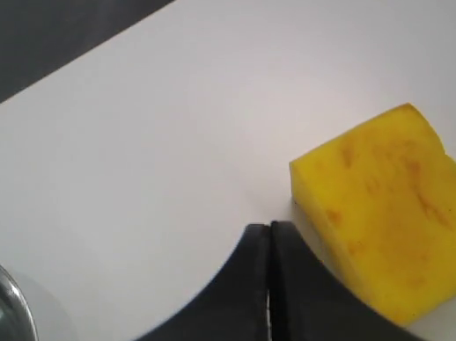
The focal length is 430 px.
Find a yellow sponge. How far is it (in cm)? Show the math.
Position in the image: (413, 232)
Edges: (352, 129), (454, 296)
Span in the image = √((454 − 352)² + (296 − 129)²) = 196 px
Actual span ≈ 12.2 cm
Depth = focal length × actual span / span in the image = 430 × 12.2 / 196 = 26.8 cm
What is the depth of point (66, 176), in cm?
36.5
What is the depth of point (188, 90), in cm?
39.7
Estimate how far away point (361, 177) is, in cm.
28.8
